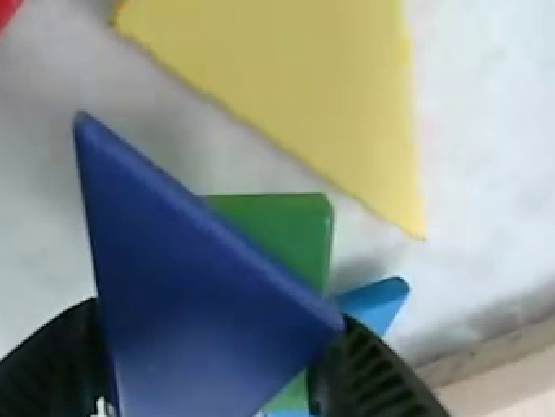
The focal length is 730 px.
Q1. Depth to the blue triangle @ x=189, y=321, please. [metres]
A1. 0.116 metres.

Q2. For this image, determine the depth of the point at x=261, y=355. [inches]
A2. 4.7 inches.

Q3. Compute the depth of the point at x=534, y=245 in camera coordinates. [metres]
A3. 0.155 metres.

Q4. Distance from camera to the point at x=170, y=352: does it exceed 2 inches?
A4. Yes.

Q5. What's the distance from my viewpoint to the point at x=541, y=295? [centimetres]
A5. 15.9 centimetres.

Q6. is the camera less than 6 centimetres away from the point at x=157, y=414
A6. No.

